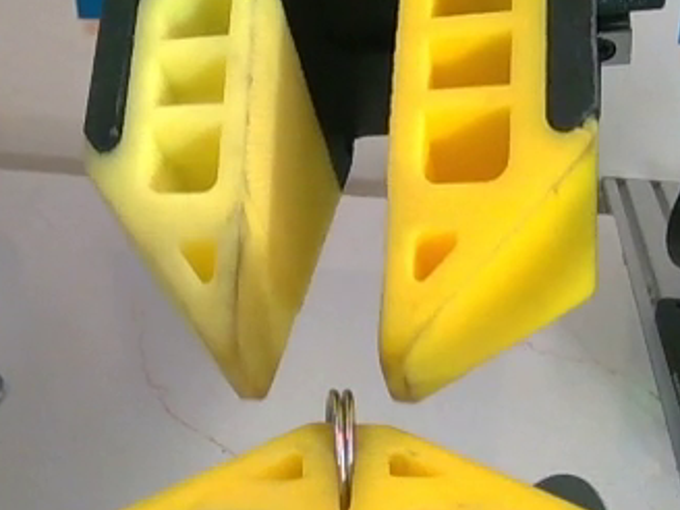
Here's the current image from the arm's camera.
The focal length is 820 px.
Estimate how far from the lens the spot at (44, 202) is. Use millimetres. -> About 693 mm.
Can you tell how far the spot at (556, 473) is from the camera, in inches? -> About 16 in.
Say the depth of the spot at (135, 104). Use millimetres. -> About 113 mm.
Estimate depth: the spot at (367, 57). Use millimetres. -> About 158 mm.
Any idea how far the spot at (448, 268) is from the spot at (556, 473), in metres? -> About 0.35 m.
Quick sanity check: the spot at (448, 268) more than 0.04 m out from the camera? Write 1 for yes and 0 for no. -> 1
